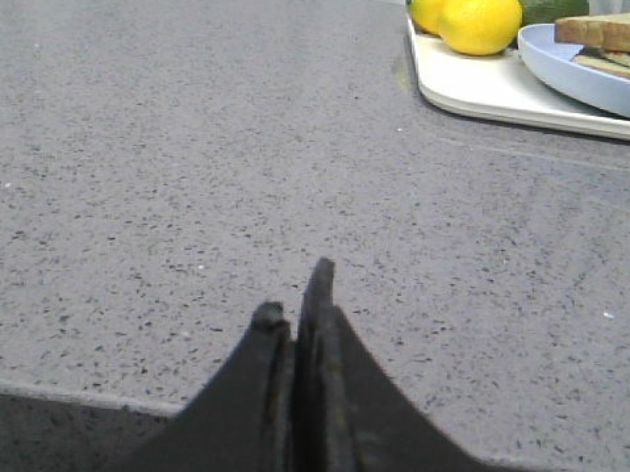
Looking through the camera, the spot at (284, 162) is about 13.2 inches away.
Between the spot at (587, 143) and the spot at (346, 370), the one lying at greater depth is the spot at (587, 143).
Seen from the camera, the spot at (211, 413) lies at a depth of 3.1 inches.
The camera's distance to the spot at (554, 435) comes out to 7.9 inches.
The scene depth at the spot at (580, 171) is 14.9 inches.
